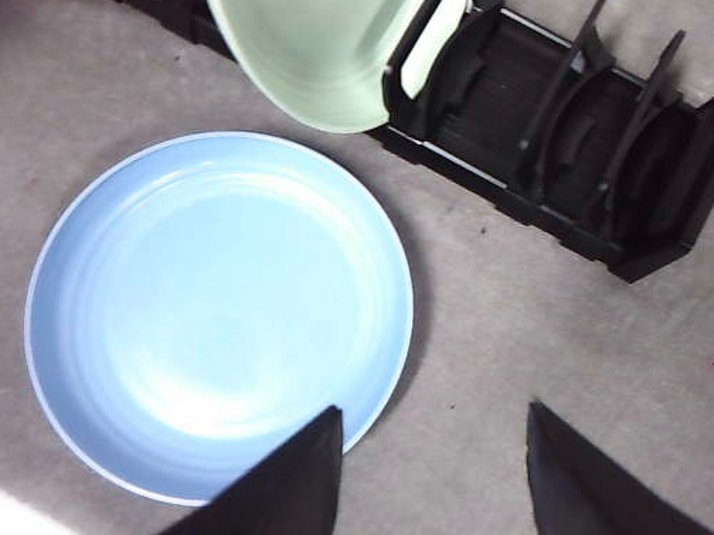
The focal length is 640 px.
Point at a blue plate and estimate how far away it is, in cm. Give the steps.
Position in the image: (217, 309)
Opposite edges: (31, 378), (401, 244)
Apparent span = sqrt((401 - 31)^2 + (378 - 244)^2) = 394 px
True span ≈ 20.3 cm
Depth = focal length * true span / apparent span = 640 * 20.3 / 394 = 33.0 cm
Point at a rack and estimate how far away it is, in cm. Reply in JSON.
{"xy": [578, 133], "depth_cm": 39.1}
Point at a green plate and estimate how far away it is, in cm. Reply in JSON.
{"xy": [325, 20], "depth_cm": 34.3}
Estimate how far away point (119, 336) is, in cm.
35.4
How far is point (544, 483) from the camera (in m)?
0.104
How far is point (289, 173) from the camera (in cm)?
37.1
